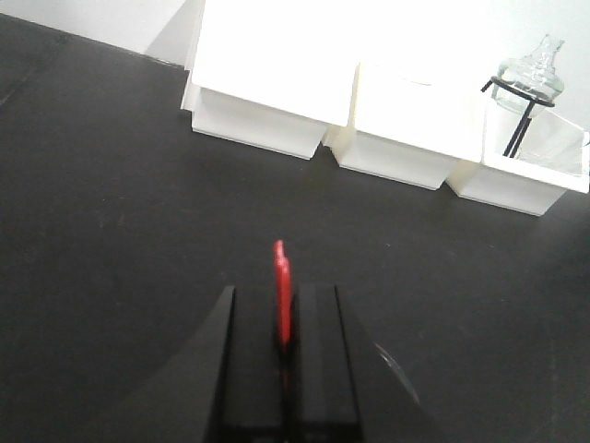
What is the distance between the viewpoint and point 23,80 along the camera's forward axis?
419 mm

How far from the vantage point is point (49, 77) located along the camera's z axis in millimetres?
443

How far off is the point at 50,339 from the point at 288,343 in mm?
164

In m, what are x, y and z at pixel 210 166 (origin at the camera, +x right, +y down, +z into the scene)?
(-0.064, -0.032, 0.404)

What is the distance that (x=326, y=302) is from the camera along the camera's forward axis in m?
0.113

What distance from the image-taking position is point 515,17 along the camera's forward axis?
655mm

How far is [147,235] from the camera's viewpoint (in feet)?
0.975

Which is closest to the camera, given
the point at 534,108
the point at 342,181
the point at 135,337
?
the point at 135,337

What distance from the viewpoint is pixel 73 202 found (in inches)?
11.82

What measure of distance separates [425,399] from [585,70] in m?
0.688

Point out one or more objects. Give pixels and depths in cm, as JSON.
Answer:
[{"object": "red spoon", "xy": [281, 273], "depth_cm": 10.5}]

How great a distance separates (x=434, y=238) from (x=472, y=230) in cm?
7.1

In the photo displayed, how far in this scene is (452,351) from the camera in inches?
12.04

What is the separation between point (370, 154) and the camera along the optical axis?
49.2 cm

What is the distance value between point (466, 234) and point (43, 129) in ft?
1.316

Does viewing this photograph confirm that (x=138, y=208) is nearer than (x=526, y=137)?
Yes

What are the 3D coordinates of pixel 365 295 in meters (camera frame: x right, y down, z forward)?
(0.059, 0.066, 0.325)

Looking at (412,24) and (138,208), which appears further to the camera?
(412,24)
